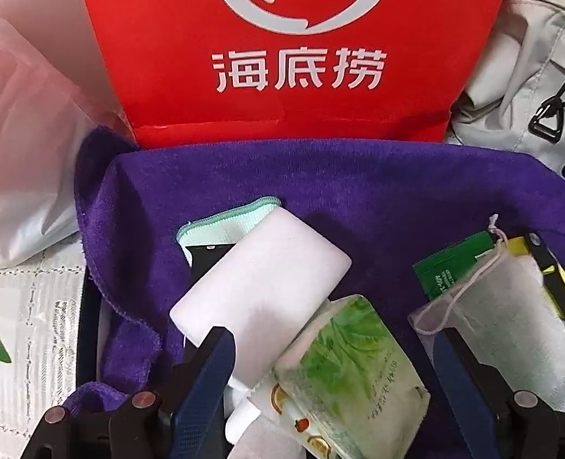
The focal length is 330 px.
Input: What's the range from the camera to point (222, 76)?
Output: 17.2 cm.
Input: So how far away from us is the green tissue pack at pixel (356, 390) in this picture?
Output: 12.5 cm.
Input: From this vantage point, how far off is the purple towel at pixel (367, 195)?
Output: 22.6 cm.
Input: For the log: distance between the white sponge block at pixel (264, 281) and the red paper bag at pixel (296, 5)?
Output: 13.3 cm.
Input: I'd like the distance from the camera to the white sponge block at pixel (264, 281).
Output: 14.6 cm.
Input: Quick check: how far is the green tissue pack at pixel (356, 390) from the purple towel at pixel (367, 195)?
Output: 13.9 cm.
Input: Farther one, point (142, 165) or point (340, 7)?
Output: Point (142, 165).
